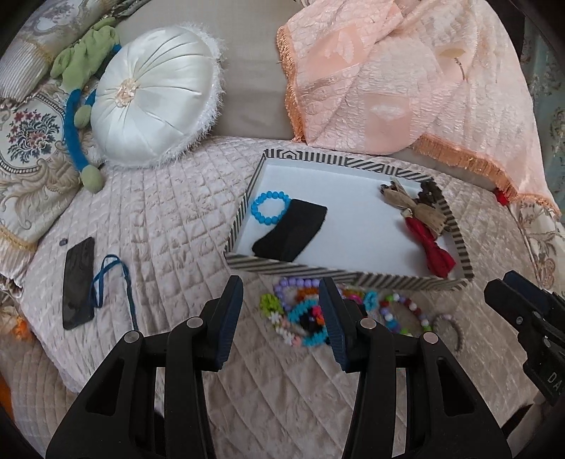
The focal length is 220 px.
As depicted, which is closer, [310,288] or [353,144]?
[310,288]

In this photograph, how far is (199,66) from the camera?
0.330 meters

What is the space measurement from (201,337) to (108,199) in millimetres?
447

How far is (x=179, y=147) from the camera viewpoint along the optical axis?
1.292ft

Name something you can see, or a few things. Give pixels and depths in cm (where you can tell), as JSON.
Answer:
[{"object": "black band", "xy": [292, 234]}, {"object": "tray", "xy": [346, 273], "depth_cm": 21.7}, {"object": "quilt", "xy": [169, 226], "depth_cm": 30.3}]

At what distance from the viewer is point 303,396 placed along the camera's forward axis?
162 mm

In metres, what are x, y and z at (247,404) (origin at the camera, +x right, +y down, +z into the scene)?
(-0.031, 0.164, 0.157)

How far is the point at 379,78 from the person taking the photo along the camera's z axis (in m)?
0.336

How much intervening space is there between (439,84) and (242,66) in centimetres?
44.5

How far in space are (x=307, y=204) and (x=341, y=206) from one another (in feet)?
0.236

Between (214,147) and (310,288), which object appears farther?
(214,147)

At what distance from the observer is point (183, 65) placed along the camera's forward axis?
313 mm

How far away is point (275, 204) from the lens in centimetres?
32.6

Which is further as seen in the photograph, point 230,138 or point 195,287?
point 230,138

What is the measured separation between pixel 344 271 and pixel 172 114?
41.2cm

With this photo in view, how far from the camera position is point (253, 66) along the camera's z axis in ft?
1.298

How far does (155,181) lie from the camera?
37.9 cm

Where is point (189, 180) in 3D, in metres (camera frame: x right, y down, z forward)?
(-0.169, -0.094, 0.375)
